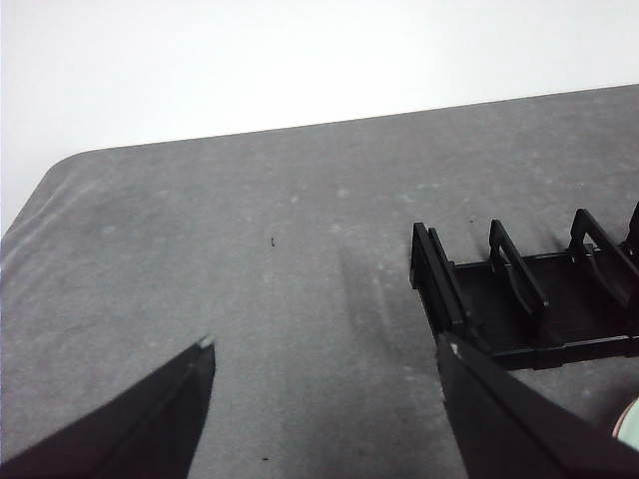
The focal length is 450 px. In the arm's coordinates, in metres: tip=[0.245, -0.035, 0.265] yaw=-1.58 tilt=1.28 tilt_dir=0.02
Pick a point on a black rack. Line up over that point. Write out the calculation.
Black rack: pixel (529, 310)
Going straight down, the gripper lands: below the image
Gap right in the image ≈ 0.152 m
Gap up in the image ≈ 0.190 m
Image right, in the arm's axes = (cos(yaw), sin(yaw)) = (cos(-1.58), sin(-1.58)) = (-0.009, -1.000)
Image up, in the arm's axes = (-sin(yaw), cos(yaw)) = (1.000, -0.009)
Move = gap right × image right + gap up × image up = 0.152 × (-0.009, -1.000) + 0.190 × (1.000, -0.009) = (0.189, -0.154) m
Goal = tip + move = (0.245, -0.035) + (0.189, -0.154) = (0.434, -0.189) m
Distance to move = √(0.189² + (-0.154)²) = 0.244 m
Lined up already (within 0.02 m)? 0.244 ≥ 0.02, so no
